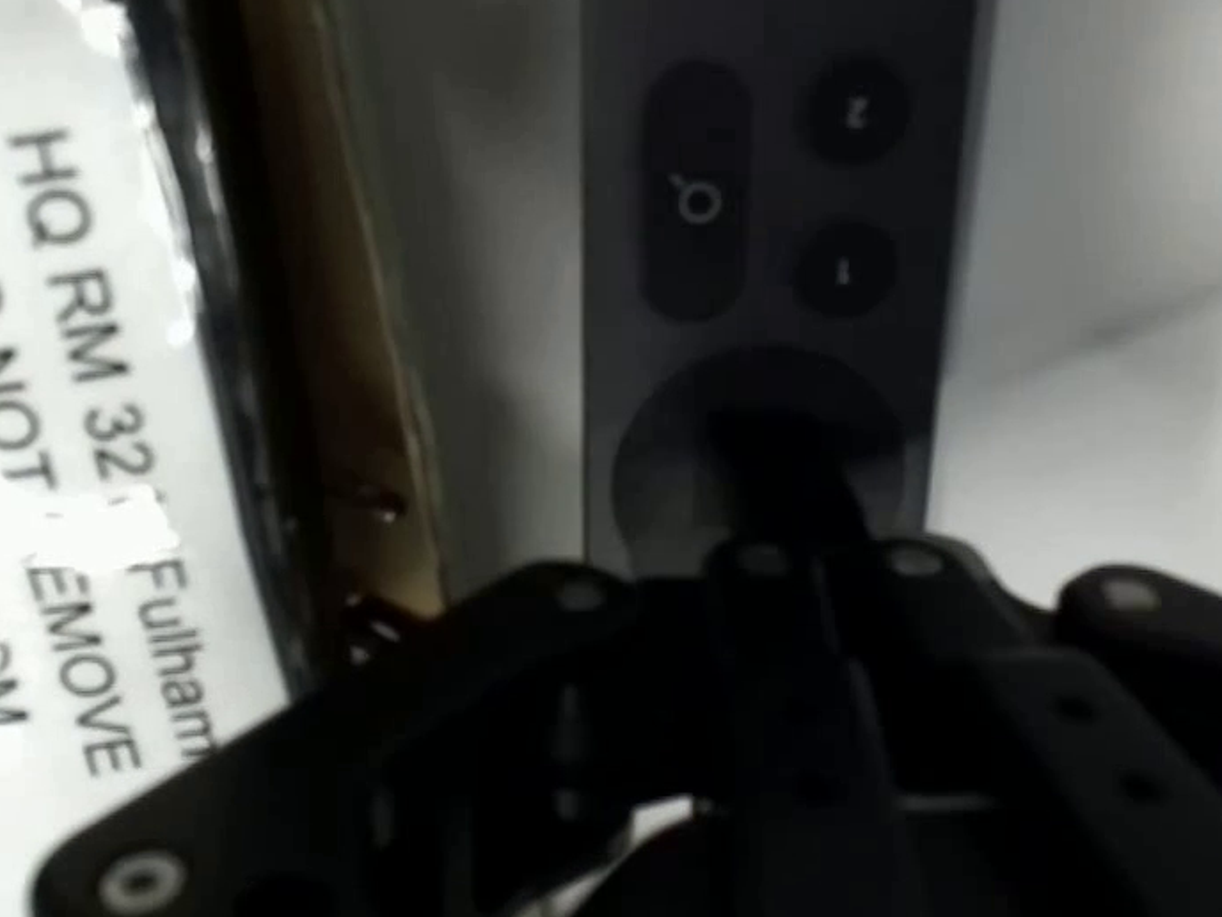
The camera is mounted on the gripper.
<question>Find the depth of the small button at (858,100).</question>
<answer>The small button at (858,100) sits about 152 mm away.</answer>
